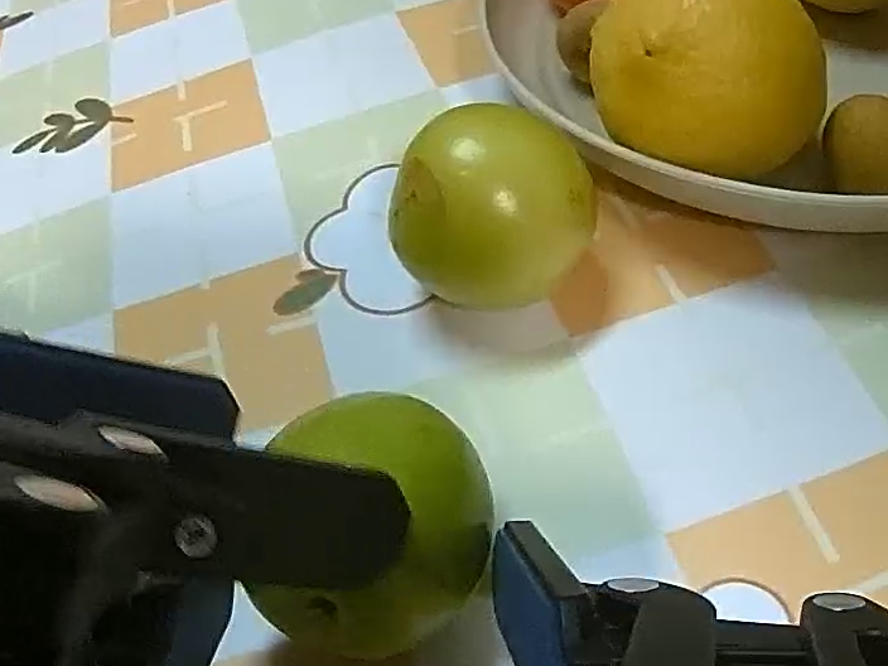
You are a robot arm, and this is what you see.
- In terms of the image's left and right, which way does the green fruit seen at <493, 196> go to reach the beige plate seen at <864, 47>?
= right
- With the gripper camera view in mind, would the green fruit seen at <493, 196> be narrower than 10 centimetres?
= Yes
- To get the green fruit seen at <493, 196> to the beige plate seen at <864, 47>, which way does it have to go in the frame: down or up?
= up
